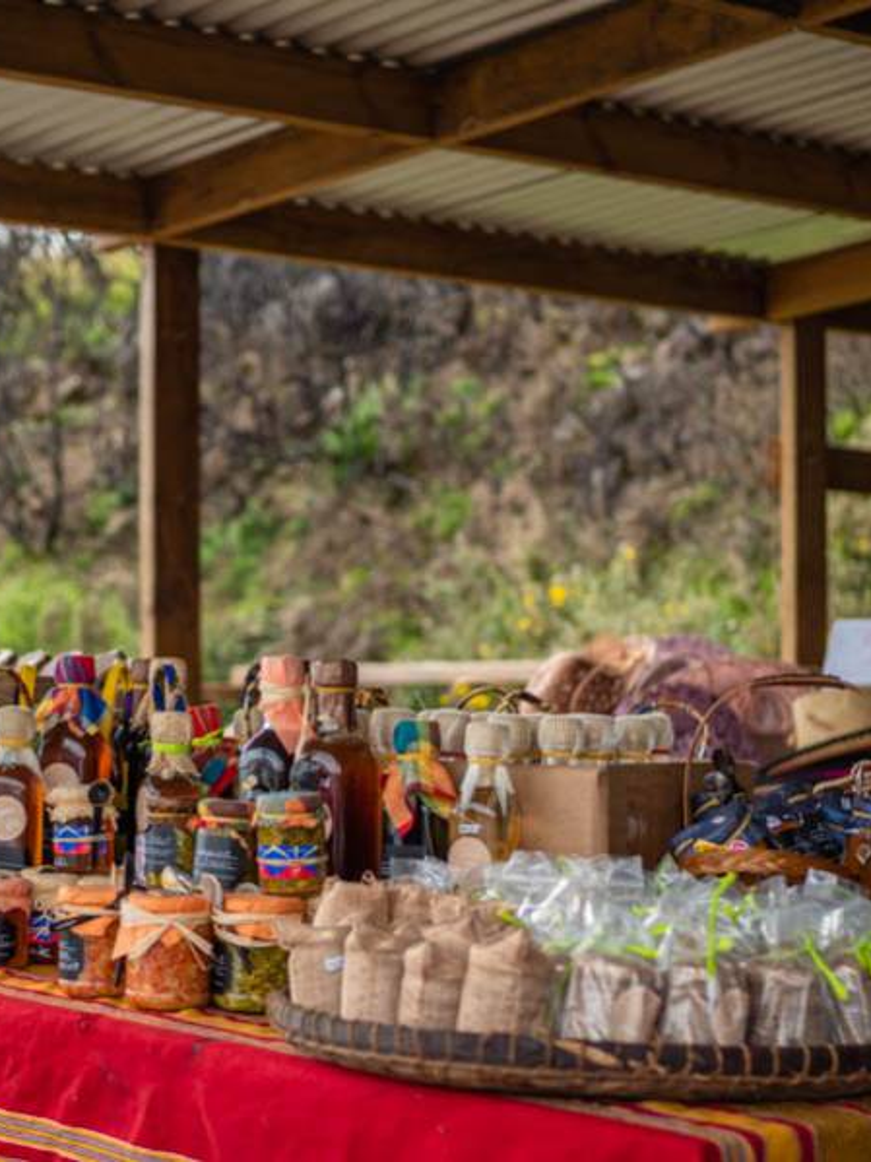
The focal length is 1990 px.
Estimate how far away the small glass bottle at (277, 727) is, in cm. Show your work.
Edge pixels: (281, 654), (250, 801)
Physical size ≈ 18.0 cm
Apparent size = √((281 − 250)² + (801 − 654)²) = 150 px
Depth = focal length × physical size ÷ apparent size = 1990 × 18.0 ÷ 150 = 238.8 cm
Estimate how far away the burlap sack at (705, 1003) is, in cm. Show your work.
Edge pixels: (664, 1003), (750, 1003)
Physical size ≈ 7.4 cm
Apparent size = 750 − 664 = 86 px
Depth = focal length × physical size ÷ apparent size = 1990 × 7.4 ÷ 86 = 171.2 cm
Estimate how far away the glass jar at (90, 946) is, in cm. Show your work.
Edge pixels: (87, 880), (87, 998)
Physical size ≈ 13.1 cm
Apparent size = 998 − 880 = 118 px
Depth = focal length × physical size ÷ apparent size = 1990 × 13.1 ÷ 118 = 220.9 cm
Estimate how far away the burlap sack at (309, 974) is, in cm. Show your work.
Edge pixels: (312, 924), (312, 1011)
Physical size ≈ 8.1 cm
Apparent size = 1011 − 924 = 87 px
Depth = focal length × physical size ÷ apparent size = 1990 × 8.1 ÷ 87 = 185.3 cm
